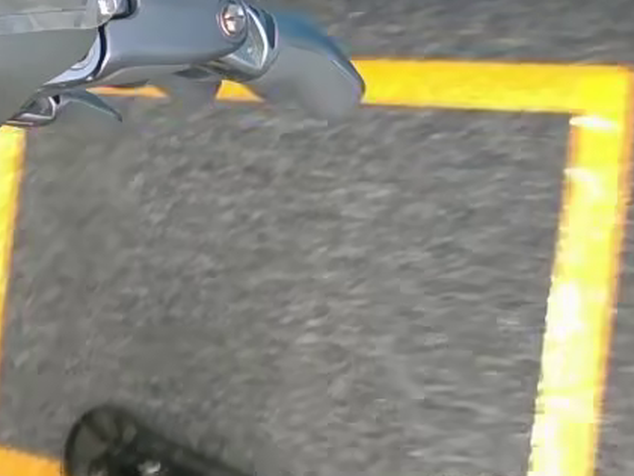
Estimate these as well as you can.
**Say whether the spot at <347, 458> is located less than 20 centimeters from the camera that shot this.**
No

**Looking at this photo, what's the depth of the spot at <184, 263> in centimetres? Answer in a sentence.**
The z-distance from the camera to the spot at <184, 263> is 38.3 centimeters.

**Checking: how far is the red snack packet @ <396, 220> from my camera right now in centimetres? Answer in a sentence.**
I can't answer that: there isn't a red snack packet in the photo.

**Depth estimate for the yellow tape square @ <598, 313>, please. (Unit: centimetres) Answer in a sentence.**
The depth of the yellow tape square @ <598, 313> is 34.7 centimeters.

